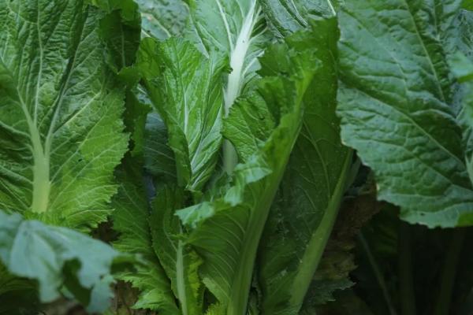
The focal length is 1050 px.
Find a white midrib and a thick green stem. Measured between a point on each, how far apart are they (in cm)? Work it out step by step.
White midrib: pixel (39, 164), depth ≈ 115.0 cm
Thick green stem: pixel (318, 240), depth ≈ 115.3 cm
Offset across the image ≈ 31.7 cm
Depth offset = 115.3 - 115.0 = 0.3 cm
Straight-line distance = √(offset across the image² + depth offset²) = √(31.7² + 0.3²) = 31.7 cm
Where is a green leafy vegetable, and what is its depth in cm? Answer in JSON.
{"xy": [251, 186], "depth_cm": 104.4}
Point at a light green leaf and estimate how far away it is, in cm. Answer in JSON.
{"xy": [185, 105], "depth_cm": 114.0}
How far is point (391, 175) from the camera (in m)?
1.040
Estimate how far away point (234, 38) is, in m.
1.233
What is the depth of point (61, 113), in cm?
116.3
